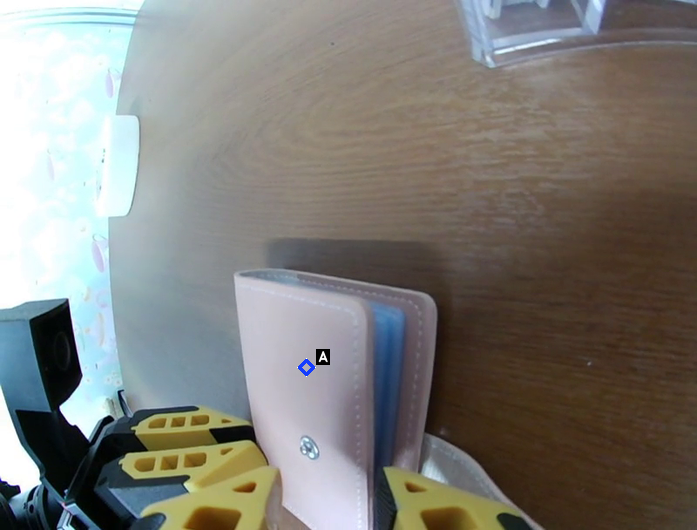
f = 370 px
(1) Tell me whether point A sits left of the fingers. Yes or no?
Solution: yes
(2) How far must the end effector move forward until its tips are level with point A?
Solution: 2.7 cm
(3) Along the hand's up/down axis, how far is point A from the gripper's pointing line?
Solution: up by 1.5 cm
